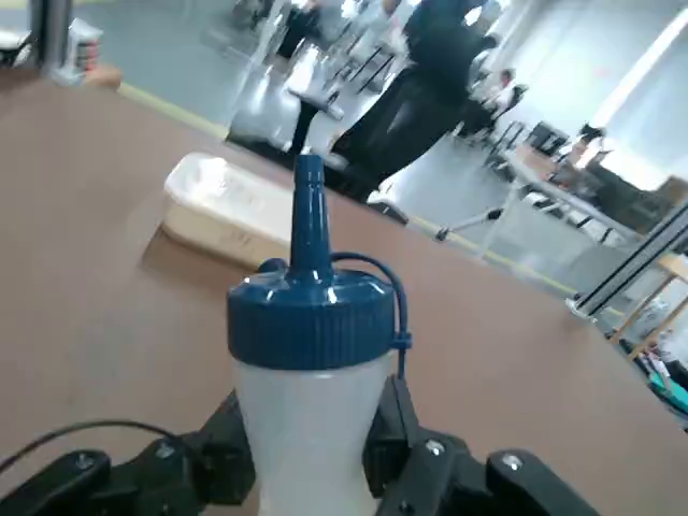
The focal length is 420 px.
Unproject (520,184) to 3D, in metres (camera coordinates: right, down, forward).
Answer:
(1.022, -0.461, 2.441)

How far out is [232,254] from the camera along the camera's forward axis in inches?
19.52

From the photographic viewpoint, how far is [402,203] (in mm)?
3230

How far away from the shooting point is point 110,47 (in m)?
2.904

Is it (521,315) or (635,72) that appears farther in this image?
(635,72)

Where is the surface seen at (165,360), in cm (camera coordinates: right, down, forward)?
(-15.8, 8.5, 35.9)

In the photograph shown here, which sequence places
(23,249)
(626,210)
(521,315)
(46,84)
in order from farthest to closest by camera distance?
(626,210) > (521,315) > (46,84) > (23,249)

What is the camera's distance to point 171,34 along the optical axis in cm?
376.3

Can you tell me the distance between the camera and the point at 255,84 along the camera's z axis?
3855 millimetres

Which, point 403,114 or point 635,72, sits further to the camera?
point 635,72

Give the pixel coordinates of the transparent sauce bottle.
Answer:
(310,429)

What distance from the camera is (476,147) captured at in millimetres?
6267

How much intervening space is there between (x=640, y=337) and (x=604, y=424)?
3294 mm

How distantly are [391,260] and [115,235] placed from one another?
418 millimetres

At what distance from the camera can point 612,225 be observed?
2440 mm

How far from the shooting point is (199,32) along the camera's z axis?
14.129 feet

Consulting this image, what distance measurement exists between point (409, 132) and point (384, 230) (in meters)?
0.657

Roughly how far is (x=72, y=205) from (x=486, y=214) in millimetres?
2496
